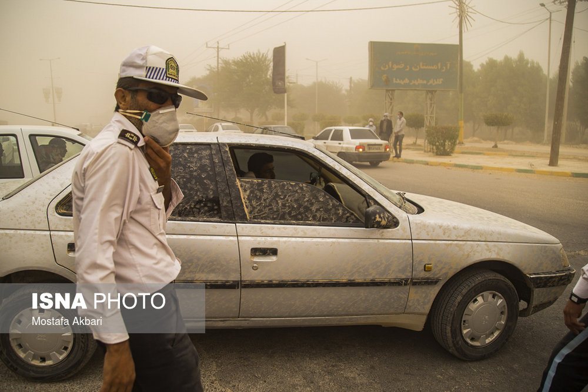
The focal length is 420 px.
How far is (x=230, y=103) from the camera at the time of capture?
55.1m

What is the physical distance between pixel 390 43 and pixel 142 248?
2941cm

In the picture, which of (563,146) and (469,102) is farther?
(469,102)

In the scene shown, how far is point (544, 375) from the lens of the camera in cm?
194

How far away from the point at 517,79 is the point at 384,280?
171 feet

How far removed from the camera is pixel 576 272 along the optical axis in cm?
459

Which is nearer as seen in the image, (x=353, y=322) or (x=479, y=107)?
(x=353, y=322)

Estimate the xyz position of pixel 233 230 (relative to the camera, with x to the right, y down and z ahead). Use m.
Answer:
(-0.37, 0.21, 2.62)

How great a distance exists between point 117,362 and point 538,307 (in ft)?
9.49

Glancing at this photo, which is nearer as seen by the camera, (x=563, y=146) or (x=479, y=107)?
(x=563, y=146)

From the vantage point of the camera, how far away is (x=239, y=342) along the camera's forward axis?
313 centimetres

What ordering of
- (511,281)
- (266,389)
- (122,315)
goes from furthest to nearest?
(511,281) > (266,389) > (122,315)

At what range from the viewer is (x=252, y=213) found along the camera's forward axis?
2740 mm

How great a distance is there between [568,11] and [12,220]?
1780 cm

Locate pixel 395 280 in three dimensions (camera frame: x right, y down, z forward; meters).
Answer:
(0.67, 0.56, 2.78)

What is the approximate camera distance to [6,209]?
2520 mm

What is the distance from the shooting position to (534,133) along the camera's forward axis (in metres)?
42.9

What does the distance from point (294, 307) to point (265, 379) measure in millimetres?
478

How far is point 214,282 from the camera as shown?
2598 millimetres

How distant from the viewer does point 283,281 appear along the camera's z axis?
8.69 ft

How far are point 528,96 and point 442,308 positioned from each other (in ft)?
163

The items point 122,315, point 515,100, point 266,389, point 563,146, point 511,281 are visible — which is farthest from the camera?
point 515,100

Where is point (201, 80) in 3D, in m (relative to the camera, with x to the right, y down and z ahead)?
(-16.34, -20.34, 74.56)
